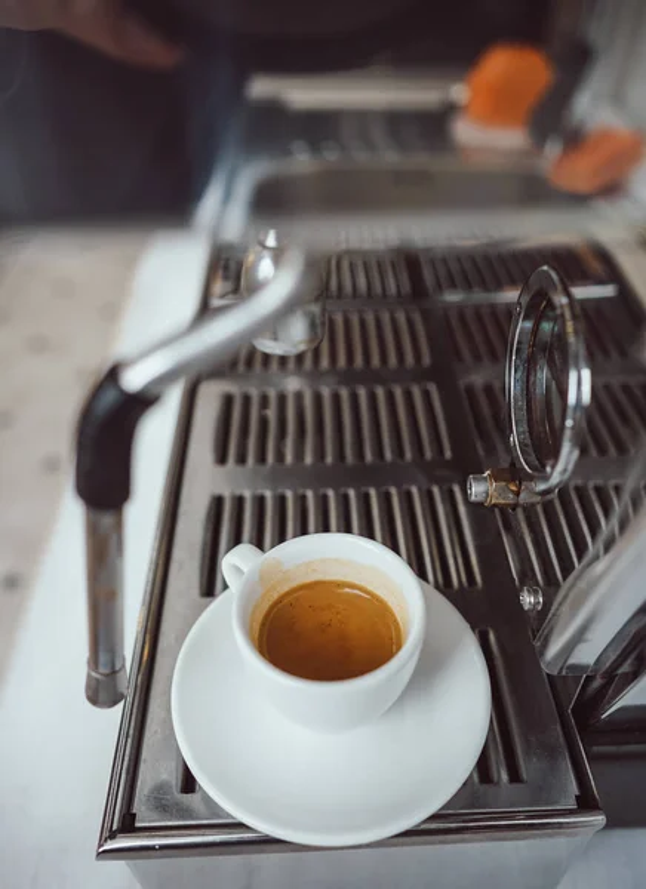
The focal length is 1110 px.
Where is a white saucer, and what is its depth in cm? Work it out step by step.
Location: (331, 765)
Edges: (180, 741), (485, 735)
Size in the image = √((485 - 180)² + (741 - 735)²) = 305 px
Real size ≈ 11.2 cm
Distance = focal length · real size / size in the image = 1110 · 11.2 / 305 = 40.8 cm
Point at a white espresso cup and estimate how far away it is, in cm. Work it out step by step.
Location: (331, 565)
Edges: (279, 545), (378, 716)
Size in the image = √((378 - 279)² + (716 - 545)²) = 198 px
Real size ≈ 7.3 cm
Distance = focal length · real size / size in the image = 1110 · 7.3 / 198 = 40.9 cm
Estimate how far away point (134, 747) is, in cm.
42.4
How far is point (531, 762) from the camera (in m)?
0.42
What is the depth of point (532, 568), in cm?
47.4
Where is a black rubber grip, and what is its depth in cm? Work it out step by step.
Location: (107, 443)
Edges: (98, 508), (117, 365)
Size in the image = √((117 - 98)² + (508 - 365)²) = 144 px
Real size ≈ 4.8 cm
Distance = focal length · real size / size in the image = 1110 · 4.8 / 144 = 37.0 cm
